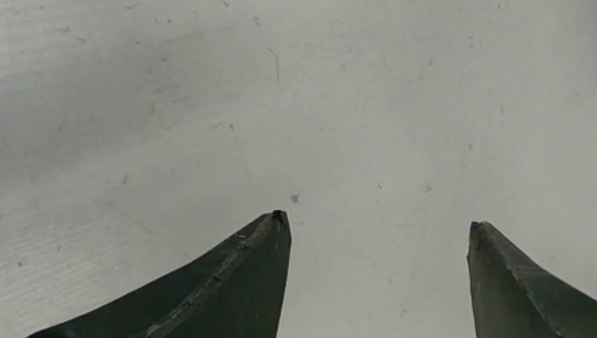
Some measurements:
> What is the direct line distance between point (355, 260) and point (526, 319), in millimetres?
Approx. 265 millimeters
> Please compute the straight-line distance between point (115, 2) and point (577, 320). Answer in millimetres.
Approx. 241 millimeters
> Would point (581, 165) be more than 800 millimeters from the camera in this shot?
No
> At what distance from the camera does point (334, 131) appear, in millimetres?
Approx. 327 millimeters
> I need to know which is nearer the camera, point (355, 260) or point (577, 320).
Point (577, 320)
